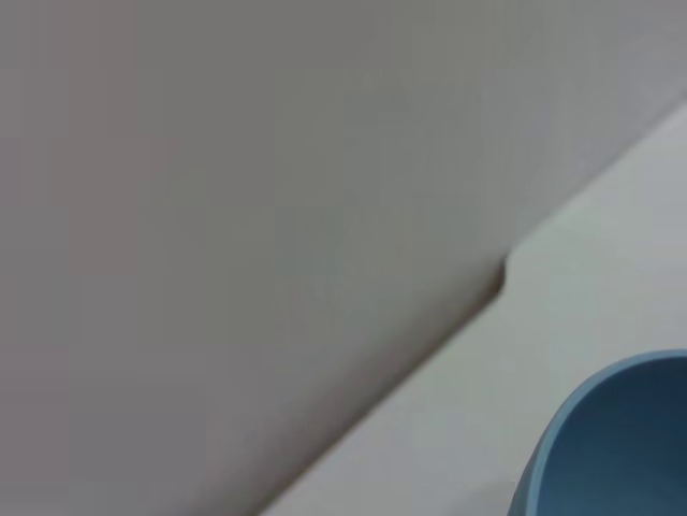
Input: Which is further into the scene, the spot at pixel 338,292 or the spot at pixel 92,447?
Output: The farther one is the spot at pixel 338,292.
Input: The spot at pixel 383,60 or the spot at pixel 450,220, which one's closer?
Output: The spot at pixel 383,60 is the nearer one.
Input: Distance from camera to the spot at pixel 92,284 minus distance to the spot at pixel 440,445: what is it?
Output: Just about -10.6cm.
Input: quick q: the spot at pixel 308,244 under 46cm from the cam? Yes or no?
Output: yes
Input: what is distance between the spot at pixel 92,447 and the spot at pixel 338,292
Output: Roughly 14.7cm.
